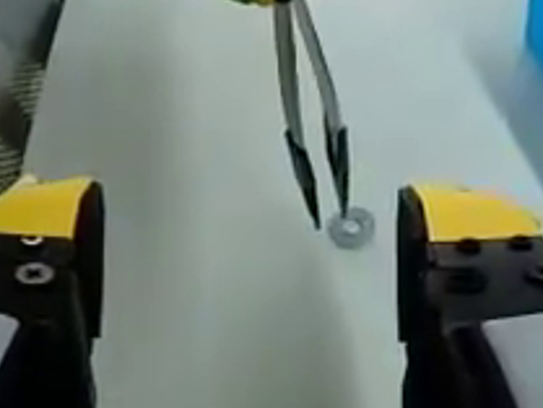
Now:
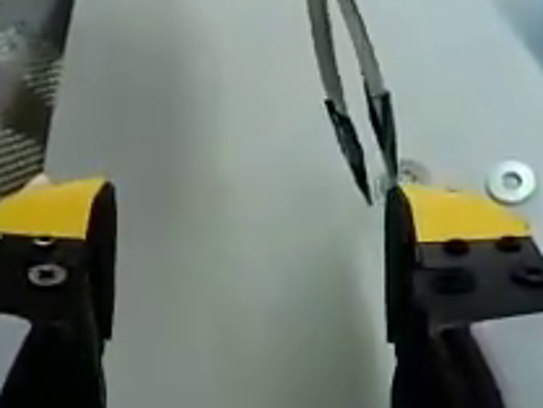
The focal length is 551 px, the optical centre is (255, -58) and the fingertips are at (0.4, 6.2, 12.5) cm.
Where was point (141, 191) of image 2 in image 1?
[123, 198]
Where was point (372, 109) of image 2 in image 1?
[329, 143]
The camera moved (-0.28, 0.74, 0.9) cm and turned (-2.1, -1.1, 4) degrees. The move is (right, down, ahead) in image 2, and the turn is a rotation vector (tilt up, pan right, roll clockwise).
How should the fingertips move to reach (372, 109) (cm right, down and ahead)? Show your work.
Match in image 1: (329, 143)
Lens distortion: significant, but it mostly cancels in the depth
Without the rotation = (329, 143) rotated by (2.1, 1.1, -4) degrees = (352, 115)
Disparity in x = 352 − 372 = -20 px
Pixels from centre = 352 − 255 = 97 px
Depth = (focal length × move right − pixels from centre × move ahead) ÷ disparity = (551 × (-0.28) − 97 × 0.9) ÷ (-20) = (-154.28 − 87.3) ÷ (-20) = -241.58 ÷ (-20) = 12.1 cm
Right of the camera ≈ 2.7 cm
Down from the camera ≈ 3.9 cm
From the fingertips = (right, down, depth) − fingertips = (2.7, 3.9, 12.1) − (0.4, 6.2, 12.5) = (2.3, -2.3, -0.4) cm
Between the fingers? no
